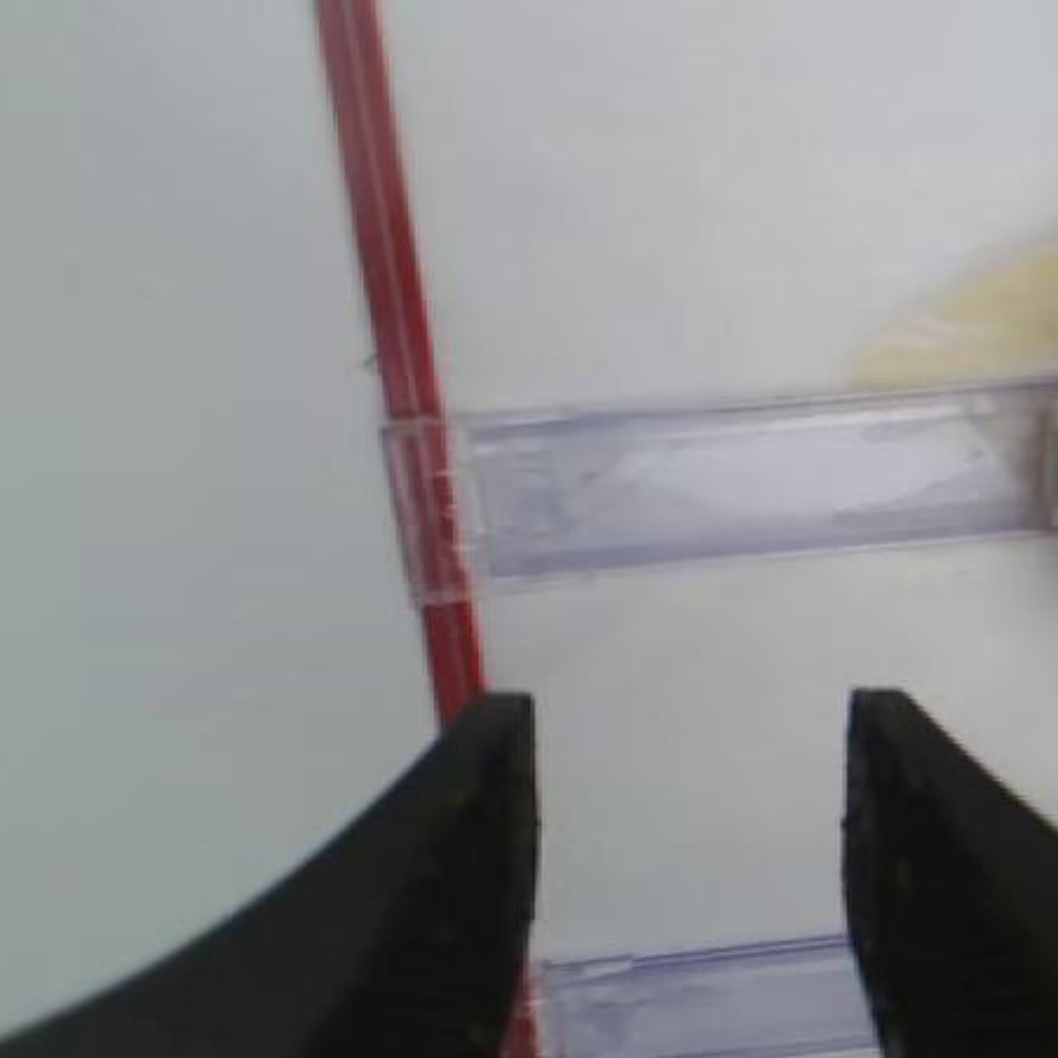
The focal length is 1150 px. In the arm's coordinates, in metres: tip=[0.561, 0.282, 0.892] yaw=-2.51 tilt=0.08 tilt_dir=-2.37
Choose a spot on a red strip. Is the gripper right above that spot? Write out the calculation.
Red strip: at (439, 634)
Going straight down, the gripper lands at: (635, 436)
Gap right in the image ~ -0.043 m
Gap up in the image ~ -0.043 m
Image right, in the arm's axes = (cos(yaw), sin(yaw)) = (cos(-2.51), sin(-2.51)) = (-0.807, -0.590)
Image up, in the arm's axes = (-sin(yaw), cos(yaw)) = (0.590, -0.807)
Move = gap right * image right + gap up * image up = -0.043 * (-0.807, -0.590) + (-0.043) * (0.590, -0.807) = (0.009, 0.060) m
Target = tip + move = (0.561, 0.282) + (0.009, 0.060) = (0.570, 0.342) m
Distance to move = sqrt(0.009**2 + 0.060**2) = 0.061 m
Lined up (within 0.02 m)? 0.061 >= 0.02, so no
